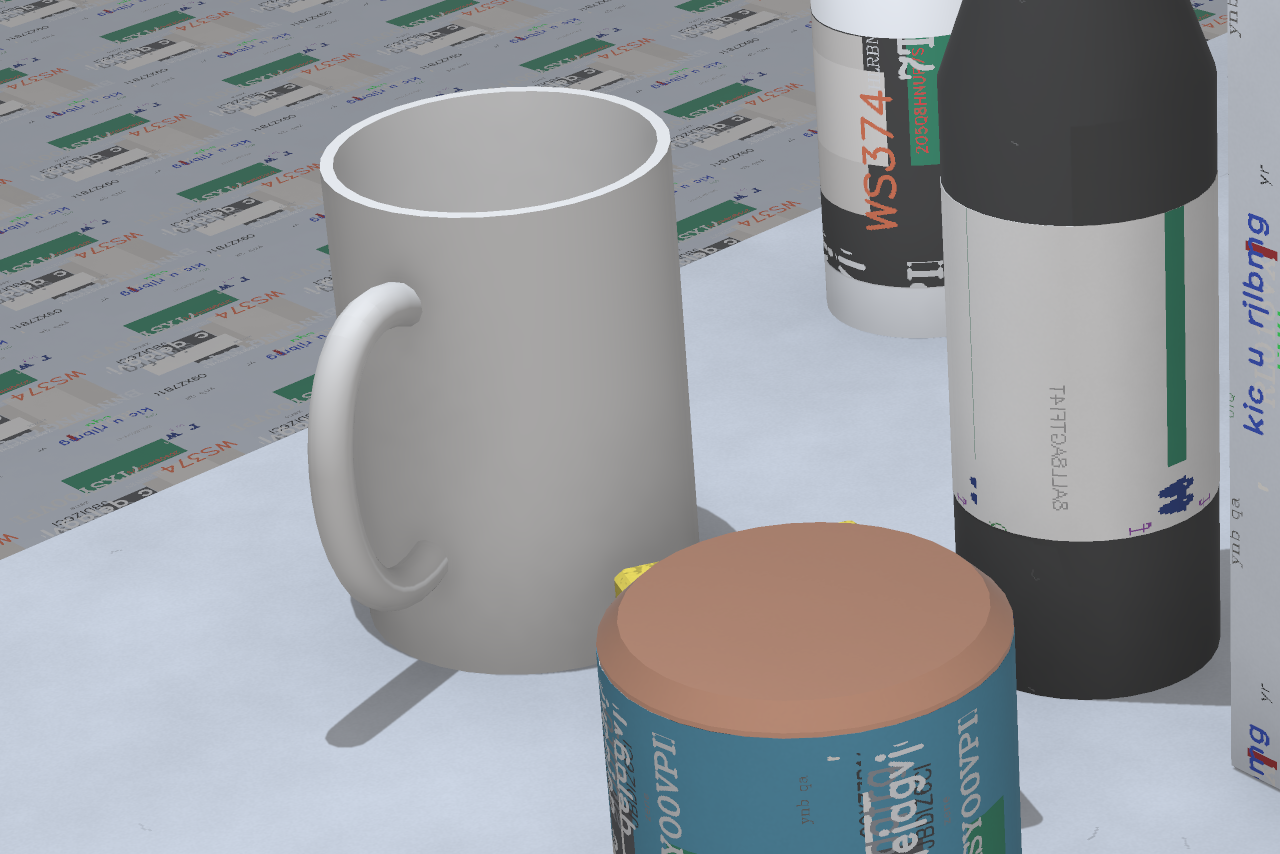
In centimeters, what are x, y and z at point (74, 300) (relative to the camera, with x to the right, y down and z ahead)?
(-43.3, -9.7, 296.3)

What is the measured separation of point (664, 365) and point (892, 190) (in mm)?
166

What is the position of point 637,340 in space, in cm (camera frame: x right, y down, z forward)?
(-0.1, -2.0, 87.3)

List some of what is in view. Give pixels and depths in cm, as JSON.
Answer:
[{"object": "mug", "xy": [501, 372], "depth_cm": 86.1}]

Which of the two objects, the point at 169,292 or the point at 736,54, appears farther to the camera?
the point at 736,54

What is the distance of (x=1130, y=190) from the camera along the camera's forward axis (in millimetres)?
814

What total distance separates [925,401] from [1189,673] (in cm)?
16.1

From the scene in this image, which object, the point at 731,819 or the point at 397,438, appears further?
the point at 397,438

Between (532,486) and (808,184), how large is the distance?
2211 mm

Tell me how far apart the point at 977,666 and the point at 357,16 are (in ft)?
9.488

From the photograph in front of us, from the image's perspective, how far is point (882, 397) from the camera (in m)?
1.016

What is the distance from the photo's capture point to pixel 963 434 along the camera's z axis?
0.858 m

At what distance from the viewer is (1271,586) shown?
2.643 feet

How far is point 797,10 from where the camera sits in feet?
11.290

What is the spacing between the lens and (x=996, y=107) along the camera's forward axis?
0.813m

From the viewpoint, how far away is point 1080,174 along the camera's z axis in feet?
2.662

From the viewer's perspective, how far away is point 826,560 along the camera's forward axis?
699 millimetres
